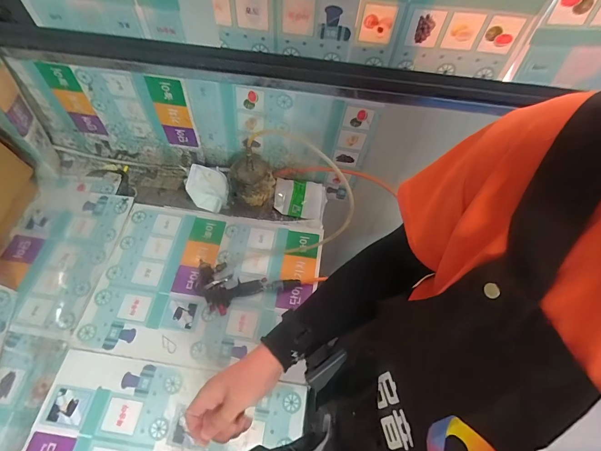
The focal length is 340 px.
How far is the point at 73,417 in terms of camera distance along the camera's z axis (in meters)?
0.686

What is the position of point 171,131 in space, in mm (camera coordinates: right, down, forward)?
(-356, -258, 924)

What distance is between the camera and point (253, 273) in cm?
85.8

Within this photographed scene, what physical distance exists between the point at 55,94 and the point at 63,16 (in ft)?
0.808

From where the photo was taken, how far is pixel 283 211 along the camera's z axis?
964 mm

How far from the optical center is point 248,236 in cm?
92.2

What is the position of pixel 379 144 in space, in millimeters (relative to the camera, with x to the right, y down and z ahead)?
(210, -215, 895)

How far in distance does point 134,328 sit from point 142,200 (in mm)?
367

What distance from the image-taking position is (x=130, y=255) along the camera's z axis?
2.860 ft

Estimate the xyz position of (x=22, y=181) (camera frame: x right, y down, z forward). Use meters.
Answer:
(-0.713, -0.114, 0.861)

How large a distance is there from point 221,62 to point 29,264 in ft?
2.325

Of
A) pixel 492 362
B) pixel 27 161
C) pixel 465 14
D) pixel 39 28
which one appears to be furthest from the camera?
pixel 27 161

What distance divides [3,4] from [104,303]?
0.661 m

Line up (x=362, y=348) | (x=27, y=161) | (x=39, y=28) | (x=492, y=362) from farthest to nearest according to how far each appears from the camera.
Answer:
(x=27, y=161)
(x=39, y=28)
(x=362, y=348)
(x=492, y=362)

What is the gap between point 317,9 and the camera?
24.48 inches

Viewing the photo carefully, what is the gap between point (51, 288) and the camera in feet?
2.725

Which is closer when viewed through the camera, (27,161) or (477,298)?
(477,298)

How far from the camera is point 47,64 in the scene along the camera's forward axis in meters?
0.788

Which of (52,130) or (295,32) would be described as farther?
(52,130)

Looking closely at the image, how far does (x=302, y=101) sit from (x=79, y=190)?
688mm

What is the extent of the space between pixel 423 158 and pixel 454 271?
684 mm

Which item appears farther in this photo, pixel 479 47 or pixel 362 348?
pixel 479 47

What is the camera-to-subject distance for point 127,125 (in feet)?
3.026
